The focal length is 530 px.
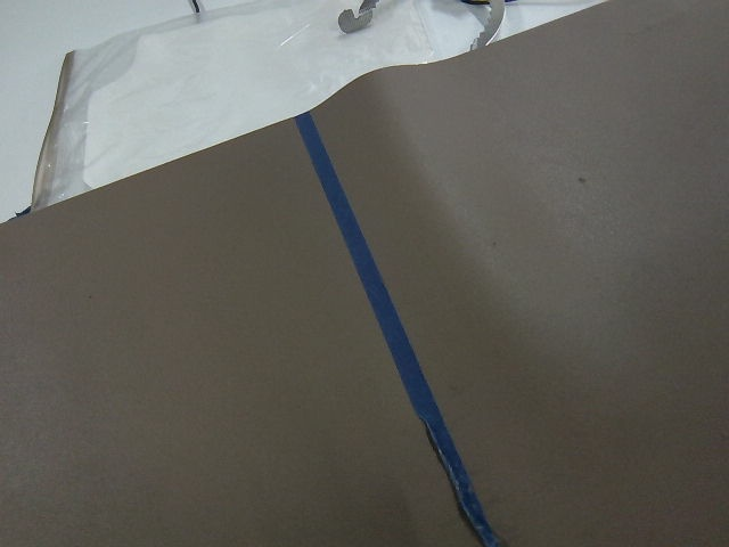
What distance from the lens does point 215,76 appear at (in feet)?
1.676

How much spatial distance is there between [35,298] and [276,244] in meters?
0.138

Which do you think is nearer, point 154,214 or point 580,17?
point 154,214

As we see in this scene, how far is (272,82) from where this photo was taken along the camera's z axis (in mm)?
498

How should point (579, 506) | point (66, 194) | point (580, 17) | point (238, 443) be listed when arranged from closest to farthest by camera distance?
point (579, 506), point (238, 443), point (580, 17), point (66, 194)

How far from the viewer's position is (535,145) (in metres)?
0.293

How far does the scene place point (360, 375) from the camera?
0.245 meters

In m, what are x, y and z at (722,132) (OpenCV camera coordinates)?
(0.190, -0.076, 0.280)

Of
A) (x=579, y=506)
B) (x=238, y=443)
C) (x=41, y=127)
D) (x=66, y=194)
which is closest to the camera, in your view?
(x=579, y=506)

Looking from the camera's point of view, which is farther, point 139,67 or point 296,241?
point 139,67

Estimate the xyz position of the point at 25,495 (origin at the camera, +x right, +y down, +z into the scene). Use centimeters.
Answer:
(-15.7, 10.1, 24.3)

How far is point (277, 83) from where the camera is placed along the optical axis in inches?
19.57

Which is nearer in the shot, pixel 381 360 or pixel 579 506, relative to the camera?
pixel 579 506

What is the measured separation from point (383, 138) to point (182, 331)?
0.506 ft

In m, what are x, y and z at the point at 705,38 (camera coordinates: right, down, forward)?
(0.202, -0.142, 0.312)

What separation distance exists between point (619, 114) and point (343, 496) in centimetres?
24.8

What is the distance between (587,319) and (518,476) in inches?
3.06

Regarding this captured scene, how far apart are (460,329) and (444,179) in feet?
0.289

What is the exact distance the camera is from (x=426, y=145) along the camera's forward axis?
30.2 centimetres

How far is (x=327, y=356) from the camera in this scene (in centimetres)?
25.2

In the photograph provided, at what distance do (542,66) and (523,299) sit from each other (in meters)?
0.157

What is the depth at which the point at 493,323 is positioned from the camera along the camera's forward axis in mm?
247

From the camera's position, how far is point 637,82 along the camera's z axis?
0.304 metres
